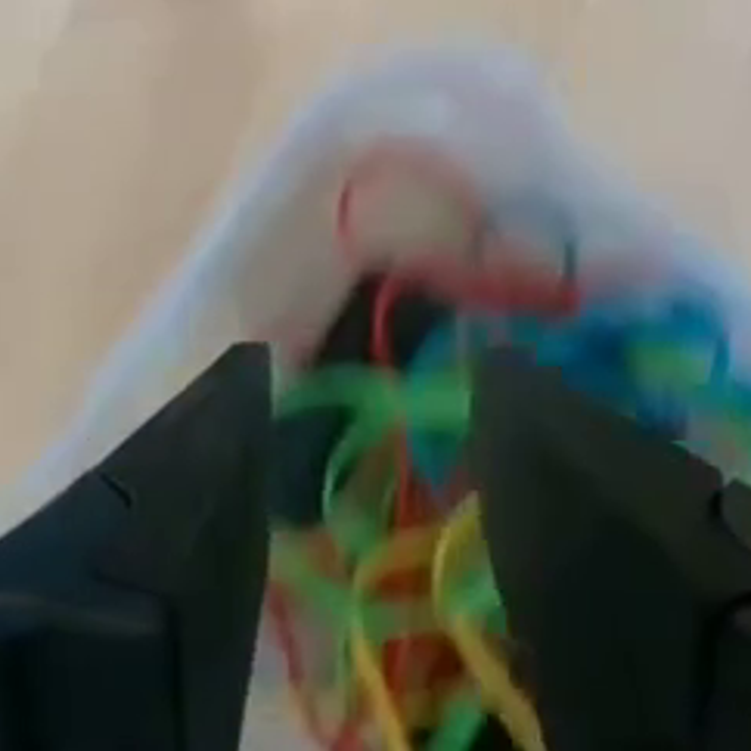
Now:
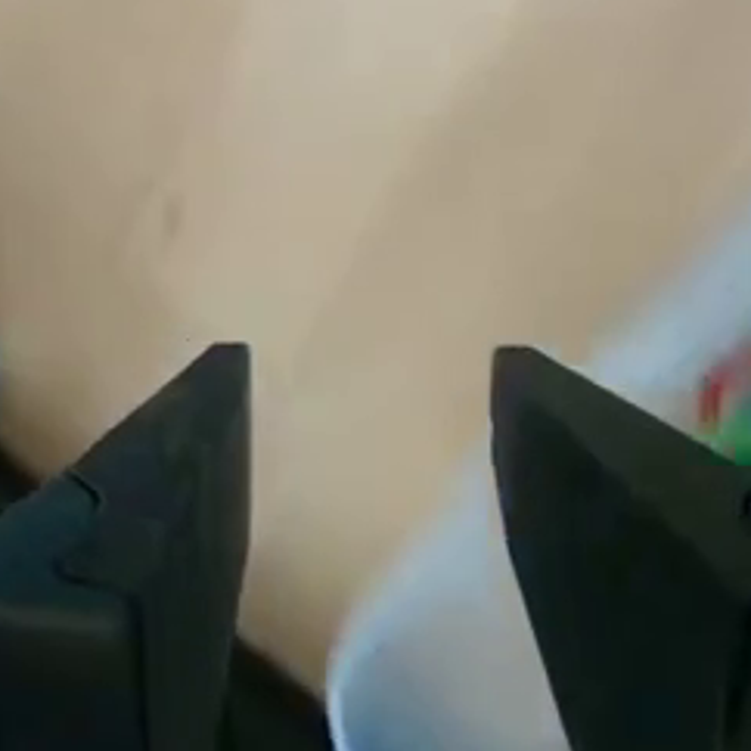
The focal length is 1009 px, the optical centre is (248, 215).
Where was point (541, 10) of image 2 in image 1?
[51, 81]
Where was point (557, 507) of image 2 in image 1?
on the gripper
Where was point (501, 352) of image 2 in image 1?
moved
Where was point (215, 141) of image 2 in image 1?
out of view
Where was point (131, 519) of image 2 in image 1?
on the gripper
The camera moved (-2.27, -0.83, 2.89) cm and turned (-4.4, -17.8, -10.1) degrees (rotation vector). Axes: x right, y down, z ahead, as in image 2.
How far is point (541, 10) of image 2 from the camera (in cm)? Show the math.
Match in image 1: (51, 81)
Lens distortion: small
Without the rotation = (51, 81) rotated by (4.4, 17.8, 10.1) degrees = (399, -3)
Parallax in x = 399 - 541 = -142 px
Pixels from centre = 399 - 248 = 151 px
Depth = (focal length * move right - pixels from centre * move ahead) / parallax = (1009 * (-2.27) - 151 * 2.89) / (-142) = (-2290.43 - 436.39) / (-142) = -2726.82 / (-142) = 19.2 cm
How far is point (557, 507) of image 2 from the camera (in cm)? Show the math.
Match in image 1: it moves with the camera, so can't triangulate
Depth: about 8.5 cm
